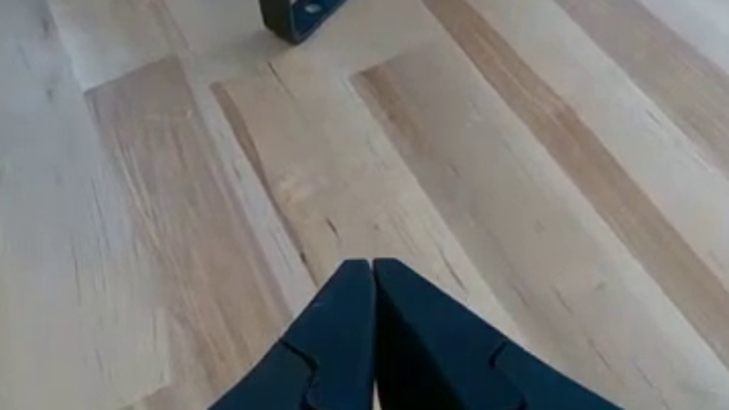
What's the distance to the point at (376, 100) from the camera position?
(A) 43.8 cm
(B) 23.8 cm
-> B
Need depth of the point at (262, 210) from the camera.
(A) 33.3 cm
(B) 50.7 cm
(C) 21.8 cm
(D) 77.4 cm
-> C
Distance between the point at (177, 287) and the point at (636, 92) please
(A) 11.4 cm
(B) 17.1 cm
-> B
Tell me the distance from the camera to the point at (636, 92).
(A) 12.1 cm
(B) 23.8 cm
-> B
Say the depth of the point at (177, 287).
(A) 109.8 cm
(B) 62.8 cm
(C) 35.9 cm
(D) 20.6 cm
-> D
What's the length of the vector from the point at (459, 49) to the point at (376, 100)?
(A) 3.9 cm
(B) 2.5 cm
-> A
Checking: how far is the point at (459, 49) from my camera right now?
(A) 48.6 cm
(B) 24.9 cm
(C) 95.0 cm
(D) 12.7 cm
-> B
